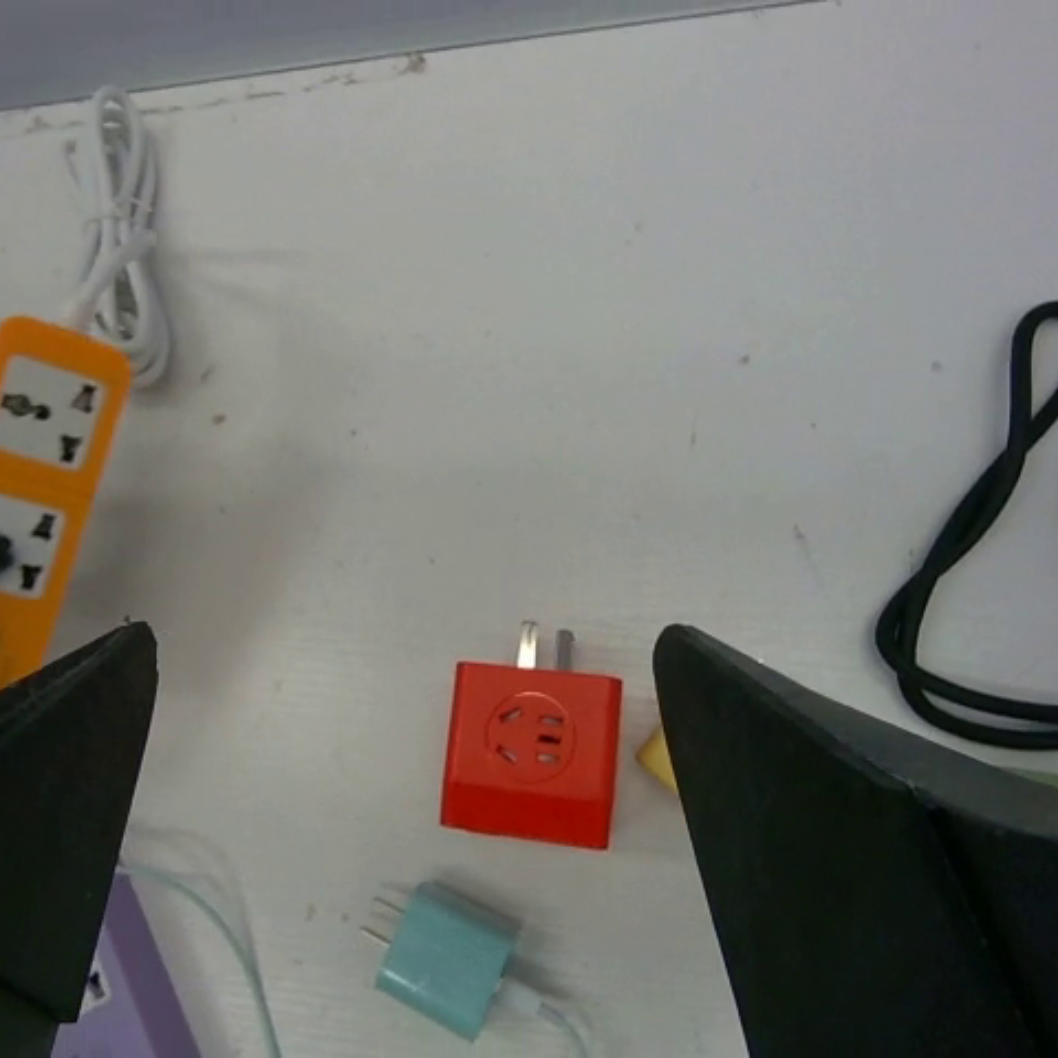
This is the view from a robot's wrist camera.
- Please work out how wide the teal plug at (450, 946) is.
- Around 43 mm across.
- Give the 3D distance separating the red cube socket at (534, 732) and the teal plug at (450, 946).
- About 90 mm.
